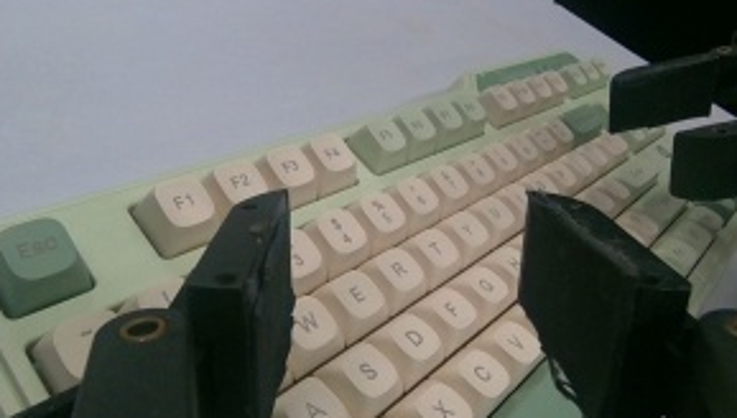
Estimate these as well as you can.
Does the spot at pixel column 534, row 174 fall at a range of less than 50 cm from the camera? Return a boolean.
true

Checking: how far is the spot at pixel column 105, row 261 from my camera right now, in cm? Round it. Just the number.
14

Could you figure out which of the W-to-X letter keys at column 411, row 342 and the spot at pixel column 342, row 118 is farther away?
spot at pixel column 342, row 118

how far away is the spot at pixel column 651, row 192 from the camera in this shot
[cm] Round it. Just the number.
27

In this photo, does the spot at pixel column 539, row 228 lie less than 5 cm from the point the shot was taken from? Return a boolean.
false

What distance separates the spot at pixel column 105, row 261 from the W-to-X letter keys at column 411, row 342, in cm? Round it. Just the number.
8

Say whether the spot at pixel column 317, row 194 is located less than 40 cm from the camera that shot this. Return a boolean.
true

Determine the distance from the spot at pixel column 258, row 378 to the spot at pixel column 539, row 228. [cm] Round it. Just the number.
6

